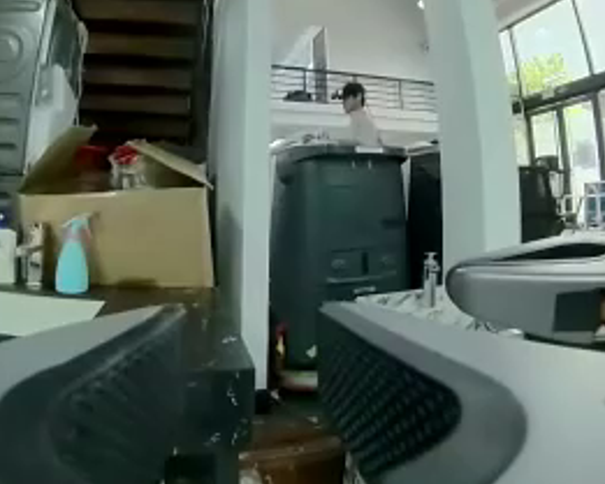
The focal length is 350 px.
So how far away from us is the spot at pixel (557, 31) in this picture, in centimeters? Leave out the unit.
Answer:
503.2
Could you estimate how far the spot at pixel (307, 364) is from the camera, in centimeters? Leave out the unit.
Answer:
147.9
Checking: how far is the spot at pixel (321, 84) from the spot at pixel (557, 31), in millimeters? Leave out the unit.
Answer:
4616
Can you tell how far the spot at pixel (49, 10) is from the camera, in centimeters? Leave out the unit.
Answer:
91.3
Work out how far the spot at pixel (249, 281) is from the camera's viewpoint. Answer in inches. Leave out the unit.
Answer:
49.2
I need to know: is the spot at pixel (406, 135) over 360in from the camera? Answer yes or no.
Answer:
no
